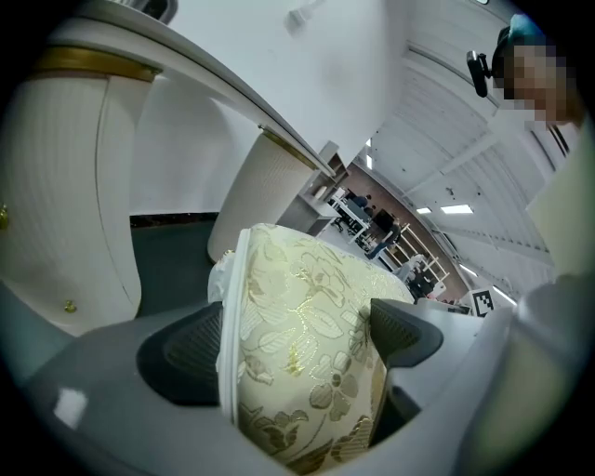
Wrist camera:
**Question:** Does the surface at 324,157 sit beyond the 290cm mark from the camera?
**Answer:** no

